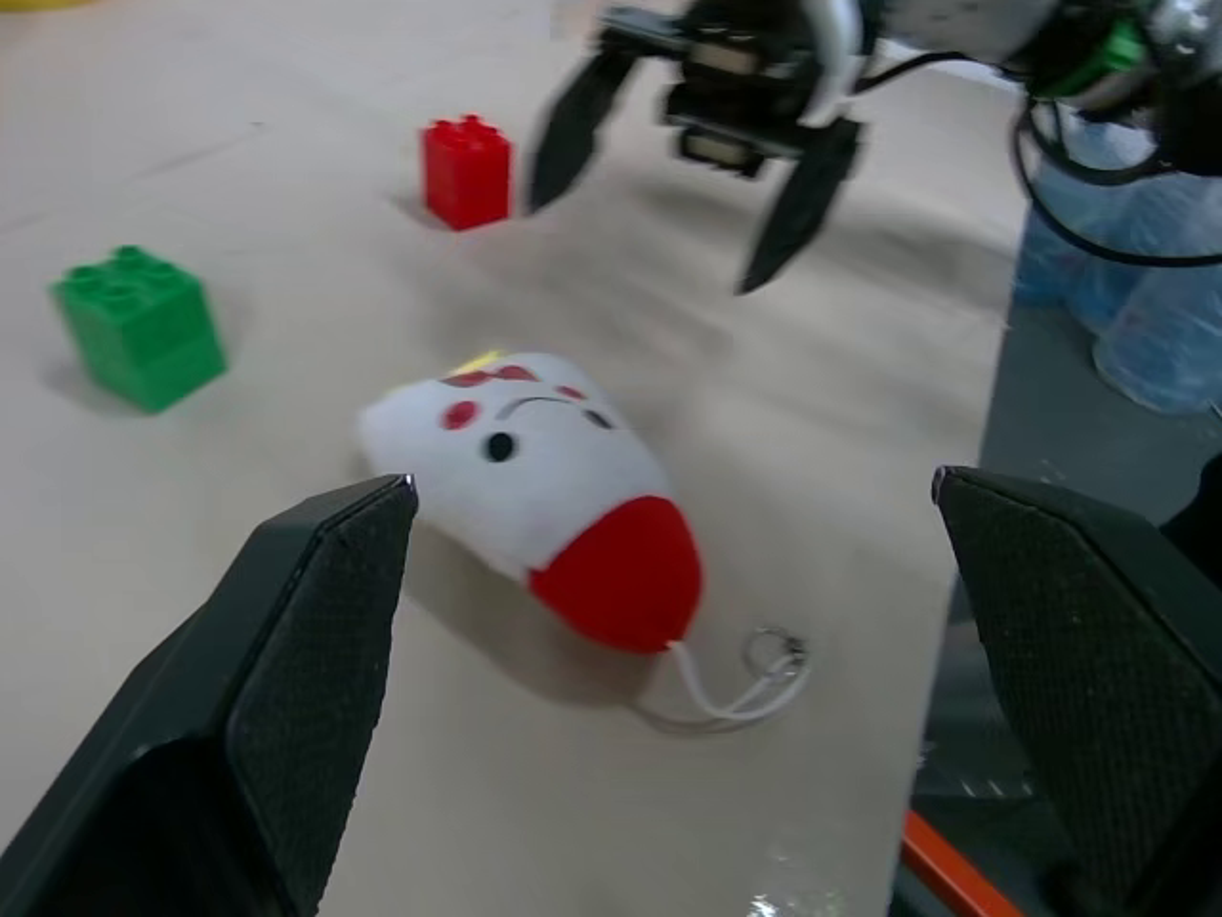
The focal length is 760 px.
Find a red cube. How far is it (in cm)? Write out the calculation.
Pixel: (468, 170)
Opposite edges: (464, 115), (470, 228)
Apparent size = √((470 - 464)² + (228 - 115)²) = 113 px
Physical size ≈ 5.0 cm
Depth = focal length × physical size / apparent size = 760 × 5.0 / 113 = 33.6 cm
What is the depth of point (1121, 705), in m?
0.066
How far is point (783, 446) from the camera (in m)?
0.275
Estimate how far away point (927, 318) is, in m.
0.356
